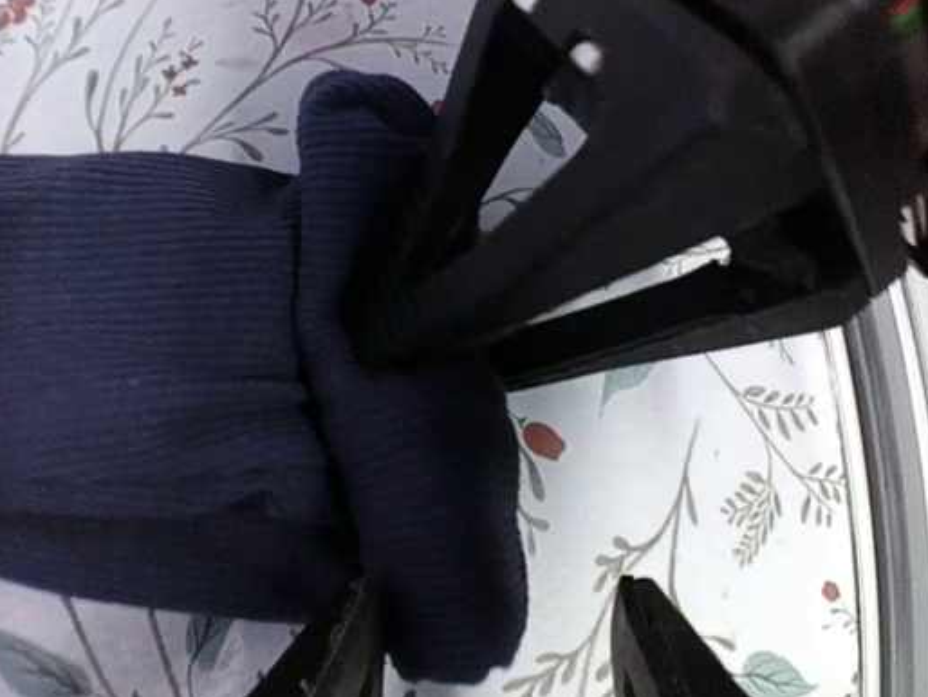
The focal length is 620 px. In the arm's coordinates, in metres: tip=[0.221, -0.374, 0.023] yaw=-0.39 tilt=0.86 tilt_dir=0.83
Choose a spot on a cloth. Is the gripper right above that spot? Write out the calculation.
Cloth: pixel (152, 403)
Spot straight below the gripper: (500, 605)
Gap right in the picture ≈ -0.060 m
Gap up in the picture ≈ 0.030 m
Picture right, in the arm's axes = (cos(yaw), sin(yaw)) = (cos(-0.39), sin(-0.39)) = (0.925, -0.380)
Picture up, in the arm's axes = (-sin(yaw), cos(yaw)) = (0.380, 0.925)
Move = gap right × picture right + gap up × picture up = -0.060 × (0.925, -0.380) + 0.030 × (0.380, 0.925) = (-0.044, 0.051) m
Goal = tip + move = (0.221, -0.374) + (-0.044, 0.051) = (0.177, -0.323) m
Distance to move = √((-0.044)² + 0.051²) = 0.067 m
Lined up (within 0.02 m)? 0.067 ≥ 0.02, so no
